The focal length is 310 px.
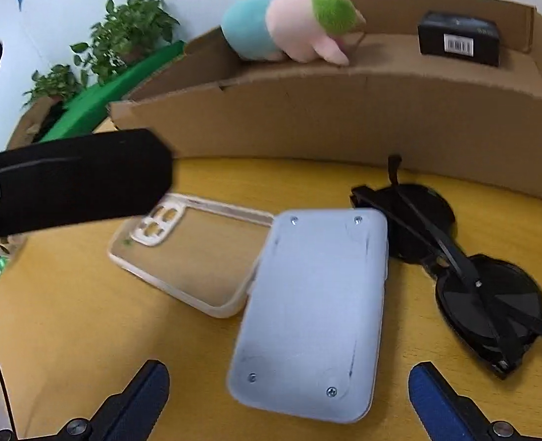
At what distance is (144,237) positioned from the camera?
0.783 ft

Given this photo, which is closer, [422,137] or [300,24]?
[422,137]

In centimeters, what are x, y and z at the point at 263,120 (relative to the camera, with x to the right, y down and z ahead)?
(-0.6, -6.9, 20.2)

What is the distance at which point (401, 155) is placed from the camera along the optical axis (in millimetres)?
180

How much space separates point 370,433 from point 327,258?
8.3 cm

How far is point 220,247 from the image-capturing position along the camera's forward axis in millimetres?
200

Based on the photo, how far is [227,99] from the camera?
19.4cm

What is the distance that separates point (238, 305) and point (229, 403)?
54 mm

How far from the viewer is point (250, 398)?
10.8cm

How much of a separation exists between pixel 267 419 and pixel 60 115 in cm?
172.2

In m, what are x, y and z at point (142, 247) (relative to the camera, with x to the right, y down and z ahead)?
(-0.105, 0.019, 0.233)

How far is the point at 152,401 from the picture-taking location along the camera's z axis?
8.2 centimetres

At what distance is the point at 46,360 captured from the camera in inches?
7.78

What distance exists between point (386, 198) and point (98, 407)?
22.7 centimetres

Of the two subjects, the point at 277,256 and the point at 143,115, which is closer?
the point at 277,256

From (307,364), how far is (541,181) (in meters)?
0.173

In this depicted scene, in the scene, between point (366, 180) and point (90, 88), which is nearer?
point (366, 180)

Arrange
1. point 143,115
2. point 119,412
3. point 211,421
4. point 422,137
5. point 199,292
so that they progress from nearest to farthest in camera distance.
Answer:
point 119,412 → point 211,421 → point 422,137 → point 199,292 → point 143,115

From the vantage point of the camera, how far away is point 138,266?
0.719ft

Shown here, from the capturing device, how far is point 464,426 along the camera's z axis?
0.054 meters

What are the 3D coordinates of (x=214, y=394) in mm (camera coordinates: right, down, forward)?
(-31, 88, 136)

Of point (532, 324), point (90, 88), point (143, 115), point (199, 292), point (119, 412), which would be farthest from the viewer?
point (90, 88)

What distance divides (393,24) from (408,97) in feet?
1.127
